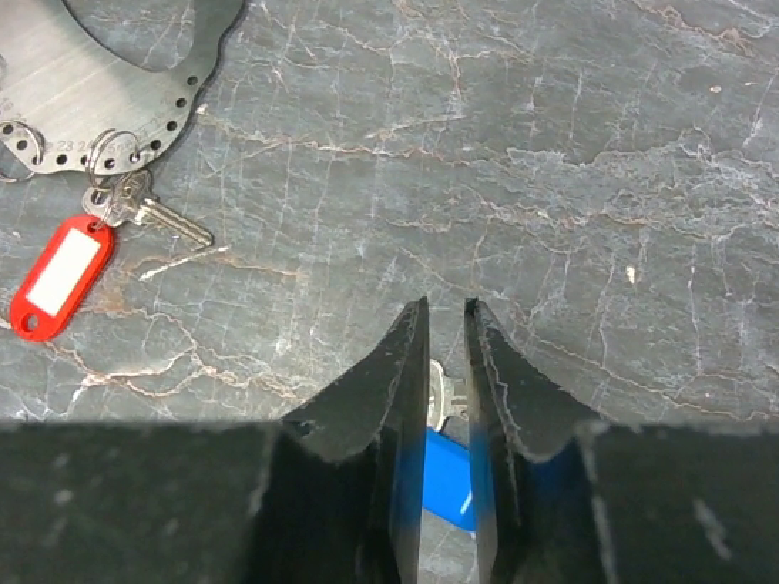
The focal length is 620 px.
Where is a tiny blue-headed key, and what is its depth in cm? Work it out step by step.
Position in the image: (445, 470)
Opposite edges: (438, 363), (450, 522)
Apparent size = sqrt((450 - 438)**2 + (522 - 363)**2) = 159 px
Physical size ~ 4.9 cm
Depth = focal length * physical size / apparent size = 620 * 4.9 / 159 = 19.1 cm
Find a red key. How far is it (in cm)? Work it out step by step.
Position in the image: (71, 262)
Opposite edges: (24, 338), (99, 219)
Apparent size = sqrt((99 - 24)**2 + (338 - 219)**2) = 141 px
Physical size ~ 4.9 cm
Depth = focal length * physical size / apparent size = 620 * 4.9 / 141 = 21.5 cm
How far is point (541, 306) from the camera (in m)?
0.206
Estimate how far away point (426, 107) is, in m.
0.226
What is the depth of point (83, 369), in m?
0.213
